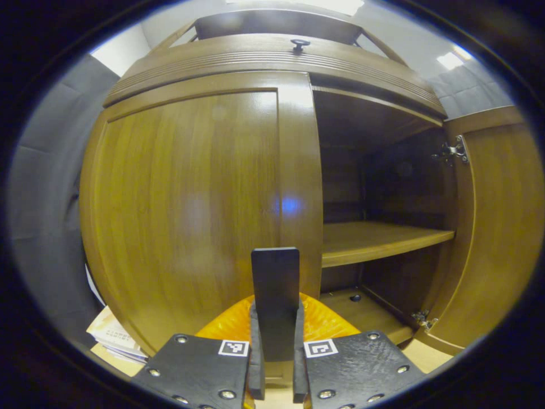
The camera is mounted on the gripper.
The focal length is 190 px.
How far does the dark handle at pixel column 276, row 301 sit from pixel column 326, row 146?
(A) 51.4 centimeters (B) 105.6 centimeters
A
Let me know the depth of the dark handle at pixel column 276, row 301.
(A) 23.2 centimeters (B) 6.0 centimeters (C) 11.8 centimeters
C
Distance of pixel column 164, row 201 from the lens?
(A) 16.2 centimeters (B) 23.9 centimeters
A
Which has the larger depth value, pixel column 326, row 146 or pixel column 327, row 75?
(A) pixel column 326, row 146 (B) pixel column 327, row 75
A
Work out whether pixel column 287, row 318 or pixel column 151, row 229 is the more distant one.
(A) pixel column 287, row 318 (B) pixel column 151, row 229
B
